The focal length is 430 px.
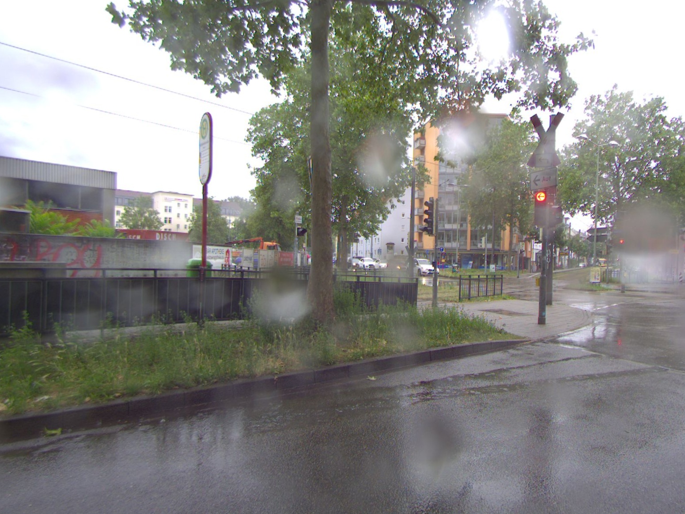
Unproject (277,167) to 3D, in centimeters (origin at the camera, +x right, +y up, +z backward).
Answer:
(-414, 555, -2843)

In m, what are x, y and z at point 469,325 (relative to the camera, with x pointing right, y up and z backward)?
(2.54, -1.30, -8.48)

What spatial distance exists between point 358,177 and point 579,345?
2200 cm

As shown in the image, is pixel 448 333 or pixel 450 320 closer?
pixel 448 333

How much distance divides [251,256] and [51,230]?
15782mm

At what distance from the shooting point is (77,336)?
640 centimetres

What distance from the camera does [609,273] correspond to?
3827cm

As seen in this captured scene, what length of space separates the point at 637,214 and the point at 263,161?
1183 inches

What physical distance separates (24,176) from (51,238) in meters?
6.40

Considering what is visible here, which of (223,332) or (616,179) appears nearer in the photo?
(223,332)

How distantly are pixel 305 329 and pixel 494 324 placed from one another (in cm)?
413

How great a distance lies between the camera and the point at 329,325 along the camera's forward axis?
6909 millimetres

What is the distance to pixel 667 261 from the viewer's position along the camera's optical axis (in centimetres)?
5259

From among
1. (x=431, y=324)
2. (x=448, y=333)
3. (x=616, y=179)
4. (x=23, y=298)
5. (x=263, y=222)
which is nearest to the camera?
(x=23, y=298)

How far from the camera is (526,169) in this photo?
1064 centimetres

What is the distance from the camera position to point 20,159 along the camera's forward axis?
19456 millimetres

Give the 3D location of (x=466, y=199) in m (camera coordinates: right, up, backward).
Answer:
(16.13, 7.23, -55.56)

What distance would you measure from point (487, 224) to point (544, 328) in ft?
167

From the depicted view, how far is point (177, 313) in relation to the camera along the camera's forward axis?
720cm

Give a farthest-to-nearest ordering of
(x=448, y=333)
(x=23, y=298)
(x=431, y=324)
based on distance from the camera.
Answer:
(x=431, y=324), (x=448, y=333), (x=23, y=298)

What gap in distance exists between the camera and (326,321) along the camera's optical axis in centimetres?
696

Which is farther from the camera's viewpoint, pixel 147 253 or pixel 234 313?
pixel 147 253

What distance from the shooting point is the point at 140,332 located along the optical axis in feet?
18.1
